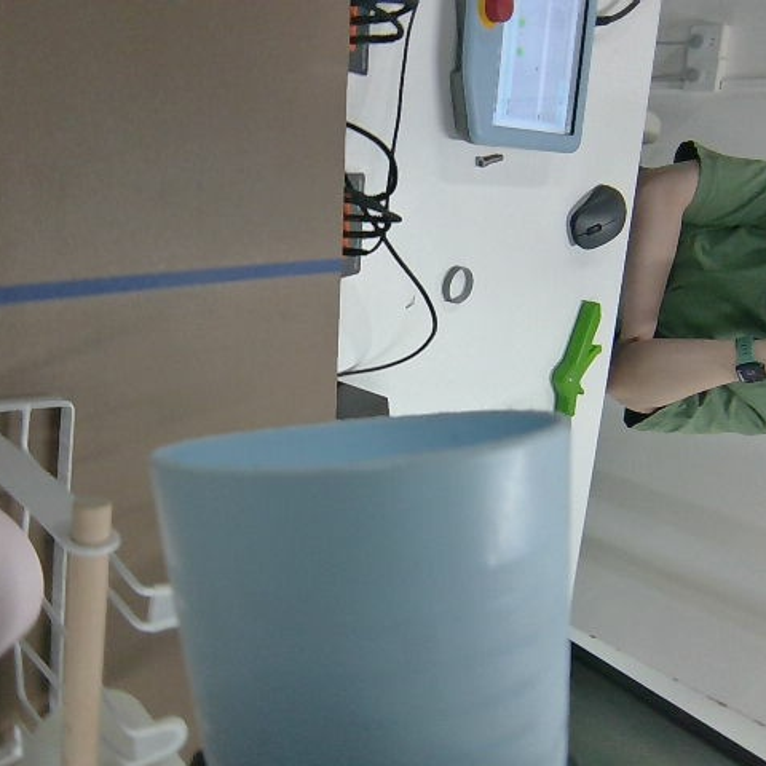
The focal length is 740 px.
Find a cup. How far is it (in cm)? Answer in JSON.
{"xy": [359, 592], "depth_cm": 8.6}
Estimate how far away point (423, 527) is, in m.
0.087
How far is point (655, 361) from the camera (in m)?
1.173
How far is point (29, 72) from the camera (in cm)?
37.2
